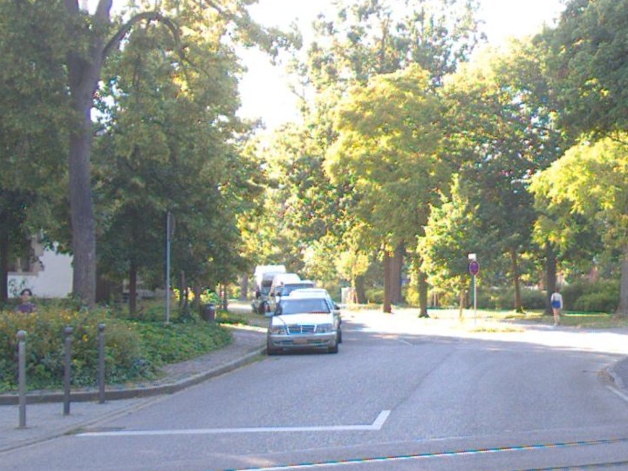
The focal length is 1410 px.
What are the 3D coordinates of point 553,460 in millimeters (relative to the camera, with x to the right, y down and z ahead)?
(2081, 1888, 12171)

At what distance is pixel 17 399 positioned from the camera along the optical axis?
1966cm

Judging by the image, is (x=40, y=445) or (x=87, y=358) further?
(x=87, y=358)

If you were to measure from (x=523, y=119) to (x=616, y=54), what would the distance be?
1972 inches

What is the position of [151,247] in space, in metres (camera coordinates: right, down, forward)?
(-4.25, 0.30, 38.54)

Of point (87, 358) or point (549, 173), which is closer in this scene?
point (87, 358)

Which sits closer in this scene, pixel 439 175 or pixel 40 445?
pixel 40 445

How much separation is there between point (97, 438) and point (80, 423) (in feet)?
6.18

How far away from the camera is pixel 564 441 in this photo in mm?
13822

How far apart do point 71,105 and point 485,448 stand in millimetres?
22208

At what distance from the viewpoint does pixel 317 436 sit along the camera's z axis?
1439 centimetres

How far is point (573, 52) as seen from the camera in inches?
1100

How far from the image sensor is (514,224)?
7380 cm

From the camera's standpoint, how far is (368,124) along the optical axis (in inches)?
3000

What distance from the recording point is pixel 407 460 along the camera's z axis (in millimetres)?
12306

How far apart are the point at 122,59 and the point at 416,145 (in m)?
43.9

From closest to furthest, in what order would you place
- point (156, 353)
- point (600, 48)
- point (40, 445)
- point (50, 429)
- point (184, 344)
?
1. point (40, 445)
2. point (50, 429)
3. point (600, 48)
4. point (156, 353)
5. point (184, 344)

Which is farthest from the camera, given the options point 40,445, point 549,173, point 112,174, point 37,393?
point 549,173

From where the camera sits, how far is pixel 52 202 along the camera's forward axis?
1505 inches

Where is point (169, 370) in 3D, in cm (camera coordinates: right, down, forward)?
(-249, 226, 2528)

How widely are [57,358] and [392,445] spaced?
8518 millimetres

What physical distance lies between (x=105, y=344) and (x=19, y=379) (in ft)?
5.87

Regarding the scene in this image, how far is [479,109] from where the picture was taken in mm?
75205
